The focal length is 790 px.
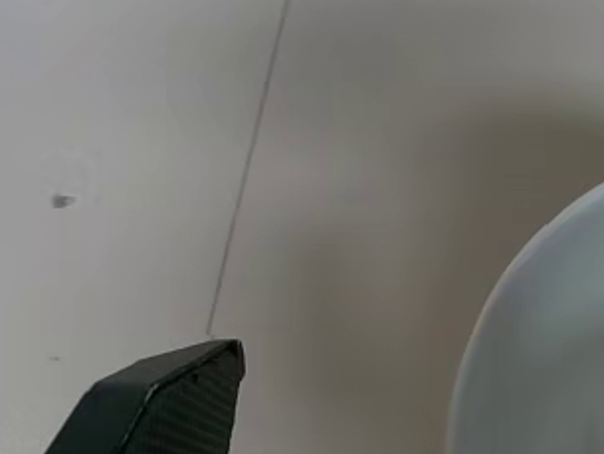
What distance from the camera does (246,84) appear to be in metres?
0.228

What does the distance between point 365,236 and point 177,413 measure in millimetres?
121

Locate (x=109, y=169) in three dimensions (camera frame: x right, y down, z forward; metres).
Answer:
(-0.055, -0.016, 0.243)

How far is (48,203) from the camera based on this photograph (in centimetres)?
25.0

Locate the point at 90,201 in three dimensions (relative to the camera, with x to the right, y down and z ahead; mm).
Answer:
(-61, -7, 243)

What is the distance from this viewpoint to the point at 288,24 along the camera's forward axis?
0.744 ft

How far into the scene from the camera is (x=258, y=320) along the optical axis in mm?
203

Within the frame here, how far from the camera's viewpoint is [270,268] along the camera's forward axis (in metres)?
0.208

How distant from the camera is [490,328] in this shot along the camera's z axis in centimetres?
10.3

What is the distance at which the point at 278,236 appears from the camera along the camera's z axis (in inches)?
8.28

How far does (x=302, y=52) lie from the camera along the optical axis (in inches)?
8.75

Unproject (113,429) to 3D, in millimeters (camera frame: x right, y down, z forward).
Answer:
(-17, 18, 71)

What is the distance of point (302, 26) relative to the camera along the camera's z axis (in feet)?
0.736
